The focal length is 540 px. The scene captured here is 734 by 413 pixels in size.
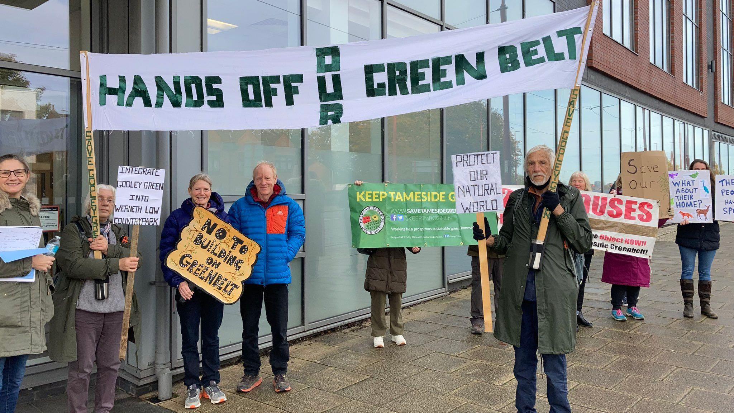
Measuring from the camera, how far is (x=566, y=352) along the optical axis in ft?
11.4

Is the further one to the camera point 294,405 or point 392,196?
point 392,196

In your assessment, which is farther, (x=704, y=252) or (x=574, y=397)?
(x=704, y=252)

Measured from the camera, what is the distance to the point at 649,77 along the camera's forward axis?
17.4 m

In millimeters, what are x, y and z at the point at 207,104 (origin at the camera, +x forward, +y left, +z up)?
(4137, 1228, 781)

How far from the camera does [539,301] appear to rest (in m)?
3.56

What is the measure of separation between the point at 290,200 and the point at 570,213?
2.41 meters

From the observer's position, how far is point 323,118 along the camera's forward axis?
4.18 meters

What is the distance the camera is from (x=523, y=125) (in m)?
11.1

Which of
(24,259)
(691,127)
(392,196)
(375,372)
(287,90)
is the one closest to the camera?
(24,259)

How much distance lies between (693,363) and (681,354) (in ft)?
1.02

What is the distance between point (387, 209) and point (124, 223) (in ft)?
10.3

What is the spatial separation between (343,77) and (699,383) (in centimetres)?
410

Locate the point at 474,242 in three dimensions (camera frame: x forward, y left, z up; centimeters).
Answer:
(684, -136, -46)

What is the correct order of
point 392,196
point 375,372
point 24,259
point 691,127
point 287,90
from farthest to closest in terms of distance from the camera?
point 691,127, point 392,196, point 375,372, point 287,90, point 24,259

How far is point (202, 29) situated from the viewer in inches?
203

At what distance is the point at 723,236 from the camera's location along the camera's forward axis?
64.2 feet

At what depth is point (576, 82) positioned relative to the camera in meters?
3.67

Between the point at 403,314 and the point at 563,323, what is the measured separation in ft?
13.9

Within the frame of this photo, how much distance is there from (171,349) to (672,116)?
20424 millimetres

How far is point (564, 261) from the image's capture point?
11.8ft

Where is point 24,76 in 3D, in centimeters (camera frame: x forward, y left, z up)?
(465, 296, 112)
